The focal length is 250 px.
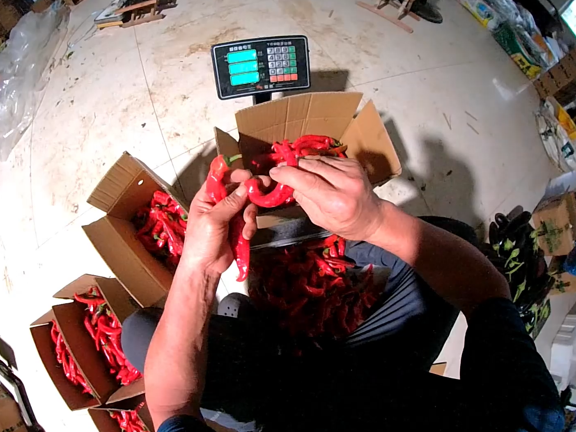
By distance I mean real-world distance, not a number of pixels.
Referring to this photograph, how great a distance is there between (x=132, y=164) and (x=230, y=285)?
1.517ft

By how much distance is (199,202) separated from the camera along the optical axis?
11.71 inches

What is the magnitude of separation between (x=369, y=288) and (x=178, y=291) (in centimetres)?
67.6

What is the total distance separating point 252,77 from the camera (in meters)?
0.546

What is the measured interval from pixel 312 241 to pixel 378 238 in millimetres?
466

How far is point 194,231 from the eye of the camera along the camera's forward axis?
0.909 ft

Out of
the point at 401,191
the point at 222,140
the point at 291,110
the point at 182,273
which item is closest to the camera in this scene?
the point at 182,273

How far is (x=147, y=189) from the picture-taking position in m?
0.667

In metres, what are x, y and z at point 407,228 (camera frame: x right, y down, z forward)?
(0.147, 0.015, 0.287)

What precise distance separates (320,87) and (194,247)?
2.876 feet

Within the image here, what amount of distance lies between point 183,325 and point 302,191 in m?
0.223

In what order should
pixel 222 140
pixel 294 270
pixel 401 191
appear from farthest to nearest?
pixel 401 191, pixel 294 270, pixel 222 140

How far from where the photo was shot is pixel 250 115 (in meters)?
0.470

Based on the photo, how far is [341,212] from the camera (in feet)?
0.803

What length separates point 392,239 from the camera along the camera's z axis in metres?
0.286

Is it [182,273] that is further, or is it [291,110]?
[291,110]

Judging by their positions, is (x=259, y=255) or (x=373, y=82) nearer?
(x=259, y=255)

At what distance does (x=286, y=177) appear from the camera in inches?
9.88

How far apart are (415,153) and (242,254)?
83.4 centimetres

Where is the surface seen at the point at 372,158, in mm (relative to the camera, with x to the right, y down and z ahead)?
(212, -144, 593)

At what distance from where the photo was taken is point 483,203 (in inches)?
34.39

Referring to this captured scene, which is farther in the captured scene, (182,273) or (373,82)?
(373,82)

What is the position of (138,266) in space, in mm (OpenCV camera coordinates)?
(-357, 121, 517)
